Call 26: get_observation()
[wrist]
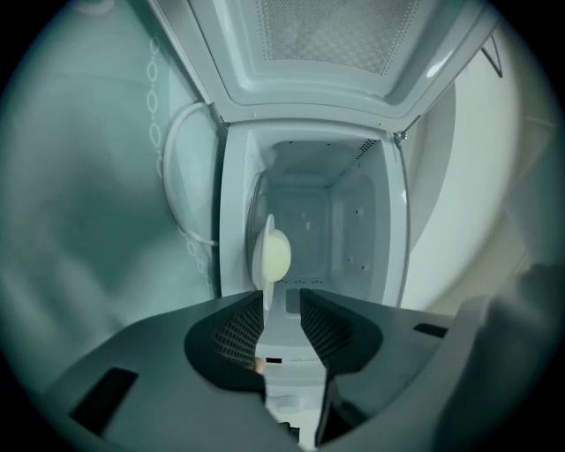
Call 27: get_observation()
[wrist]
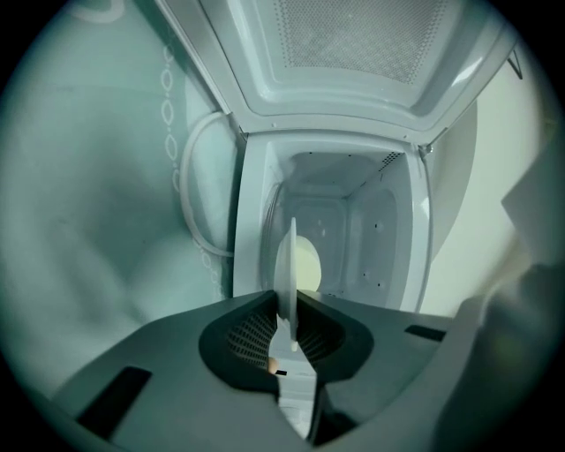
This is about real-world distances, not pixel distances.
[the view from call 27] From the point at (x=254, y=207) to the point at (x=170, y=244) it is 3.6 inches.
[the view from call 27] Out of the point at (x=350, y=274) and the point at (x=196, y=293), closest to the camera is the point at (x=196, y=293).
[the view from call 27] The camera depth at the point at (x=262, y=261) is 5.9 inches.
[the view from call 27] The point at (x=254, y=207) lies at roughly 5.9 inches from the camera.
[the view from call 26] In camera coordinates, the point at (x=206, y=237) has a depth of 5.7 inches.
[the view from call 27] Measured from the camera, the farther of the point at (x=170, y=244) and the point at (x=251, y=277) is the point at (x=251, y=277).
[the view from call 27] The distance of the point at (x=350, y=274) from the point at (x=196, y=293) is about 14.8 inches.
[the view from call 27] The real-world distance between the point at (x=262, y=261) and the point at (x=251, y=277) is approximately 0.9 inches.
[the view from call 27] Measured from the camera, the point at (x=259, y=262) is 5.8 inches away.
